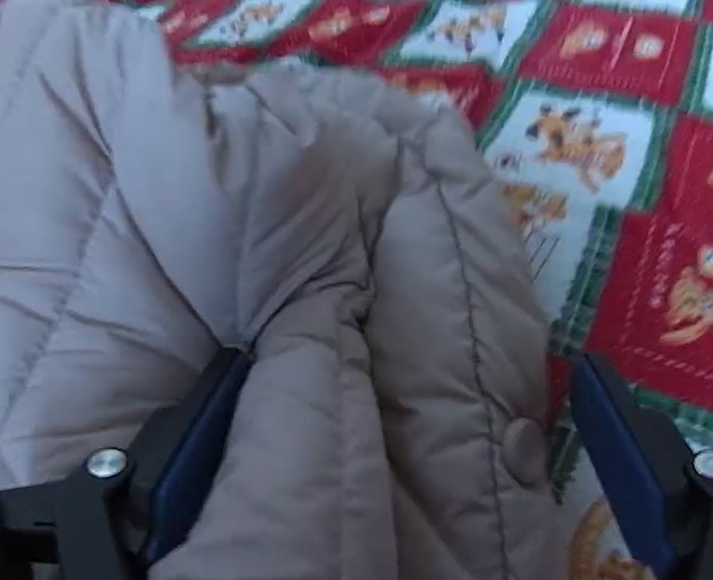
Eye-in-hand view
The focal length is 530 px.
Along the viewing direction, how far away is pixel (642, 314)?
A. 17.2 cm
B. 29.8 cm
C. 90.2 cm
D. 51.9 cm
A
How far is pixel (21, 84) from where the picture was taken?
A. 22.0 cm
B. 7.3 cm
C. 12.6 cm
C
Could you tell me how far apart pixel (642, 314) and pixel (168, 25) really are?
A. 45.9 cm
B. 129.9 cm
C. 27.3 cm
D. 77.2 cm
A
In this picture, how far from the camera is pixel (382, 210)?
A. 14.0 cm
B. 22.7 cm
A
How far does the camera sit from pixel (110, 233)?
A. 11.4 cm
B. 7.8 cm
A
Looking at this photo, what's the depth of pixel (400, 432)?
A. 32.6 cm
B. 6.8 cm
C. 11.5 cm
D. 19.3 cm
C
